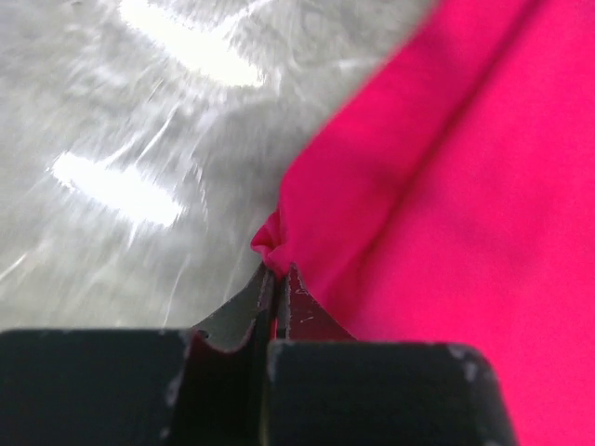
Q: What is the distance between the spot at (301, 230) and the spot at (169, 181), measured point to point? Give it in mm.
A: 60mm or so.
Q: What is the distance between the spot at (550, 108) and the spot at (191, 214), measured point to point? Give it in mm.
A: 167mm or so.
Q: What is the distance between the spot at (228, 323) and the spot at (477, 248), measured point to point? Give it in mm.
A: 140mm or so.
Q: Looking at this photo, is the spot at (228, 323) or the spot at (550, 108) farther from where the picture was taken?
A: the spot at (550, 108)
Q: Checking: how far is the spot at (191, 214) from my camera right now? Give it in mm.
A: About 157mm.
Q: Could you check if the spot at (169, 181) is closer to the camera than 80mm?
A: no
